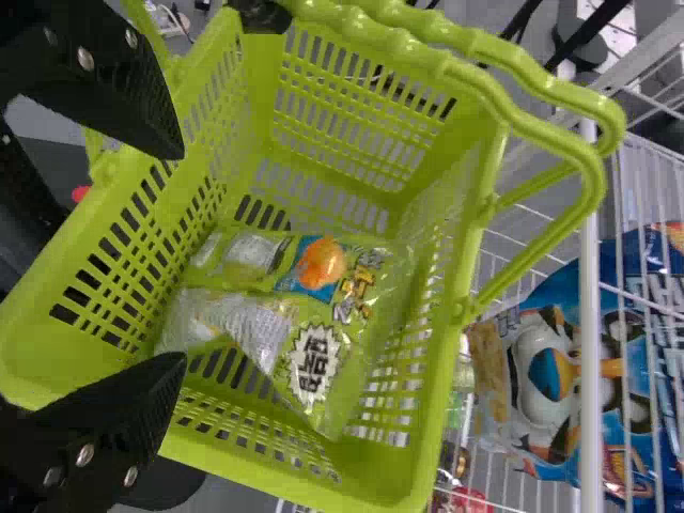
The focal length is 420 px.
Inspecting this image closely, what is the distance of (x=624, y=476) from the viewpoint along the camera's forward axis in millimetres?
369

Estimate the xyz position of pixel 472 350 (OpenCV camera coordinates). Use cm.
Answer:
(16.8, 12.8, 56.0)

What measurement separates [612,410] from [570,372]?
52mm

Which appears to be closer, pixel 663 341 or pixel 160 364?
pixel 160 364

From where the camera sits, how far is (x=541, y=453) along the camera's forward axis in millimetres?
435

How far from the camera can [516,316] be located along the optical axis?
511 millimetres

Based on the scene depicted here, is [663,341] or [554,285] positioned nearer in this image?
[663,341]

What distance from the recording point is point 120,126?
135 millimetres

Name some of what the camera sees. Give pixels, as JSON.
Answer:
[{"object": "green snack bag", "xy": [314, 336]}]

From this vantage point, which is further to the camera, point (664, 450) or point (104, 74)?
point (664, 450)

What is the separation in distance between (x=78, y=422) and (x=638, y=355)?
0.446 m

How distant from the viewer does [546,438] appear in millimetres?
432

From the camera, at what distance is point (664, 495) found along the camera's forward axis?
13.72 inches

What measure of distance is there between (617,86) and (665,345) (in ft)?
0.774

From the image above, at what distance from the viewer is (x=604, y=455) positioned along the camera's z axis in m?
0.383

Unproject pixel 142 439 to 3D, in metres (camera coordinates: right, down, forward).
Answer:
(-0.062, 0.057, 0.127)

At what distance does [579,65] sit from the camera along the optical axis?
7.201 ft

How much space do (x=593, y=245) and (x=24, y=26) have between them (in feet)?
1.106
